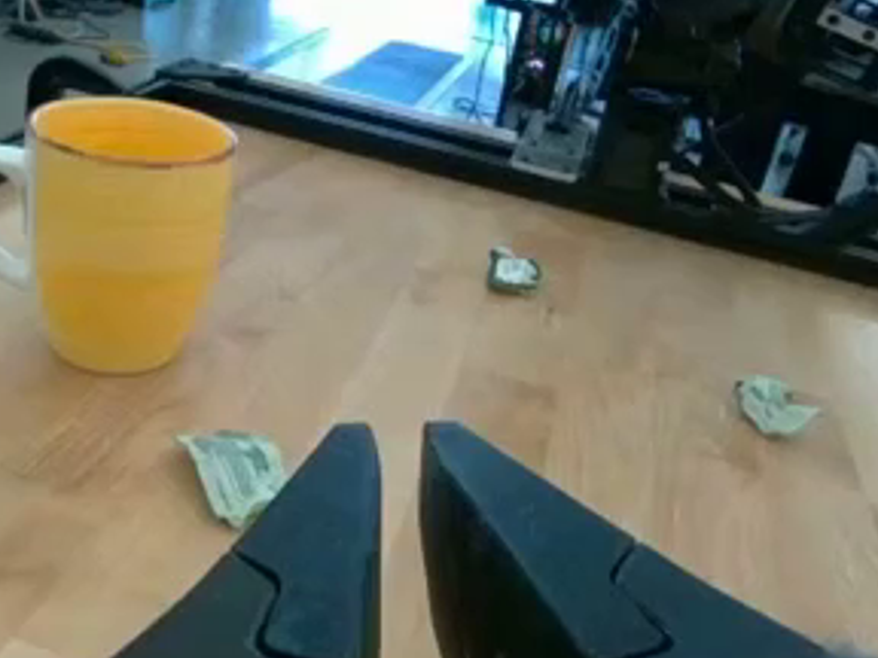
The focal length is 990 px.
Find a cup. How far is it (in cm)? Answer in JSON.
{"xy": [120, 166], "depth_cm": 37.7}
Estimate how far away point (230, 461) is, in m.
0.370
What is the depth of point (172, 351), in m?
0.440
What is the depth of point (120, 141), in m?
0.443
